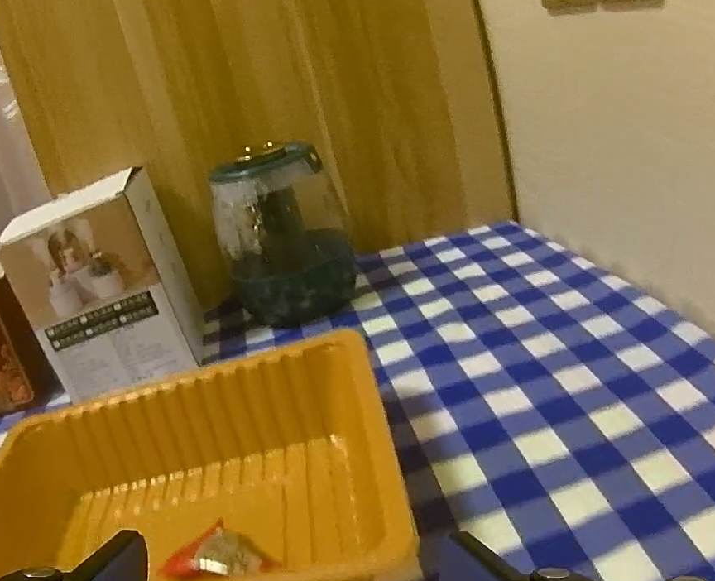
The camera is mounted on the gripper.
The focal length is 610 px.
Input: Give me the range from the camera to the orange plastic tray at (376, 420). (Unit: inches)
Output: 12.6 inches, roughly.
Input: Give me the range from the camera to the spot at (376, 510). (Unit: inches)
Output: 11.1 inches, roughly.
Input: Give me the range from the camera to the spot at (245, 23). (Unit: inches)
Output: 23.9 inches, roughly.
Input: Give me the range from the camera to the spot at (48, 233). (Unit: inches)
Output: 19.3 inches, roughly.
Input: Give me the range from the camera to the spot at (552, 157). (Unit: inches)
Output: 24.6 inches, roughly.
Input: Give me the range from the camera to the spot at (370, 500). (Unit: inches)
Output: 12.1 inches, roughly.
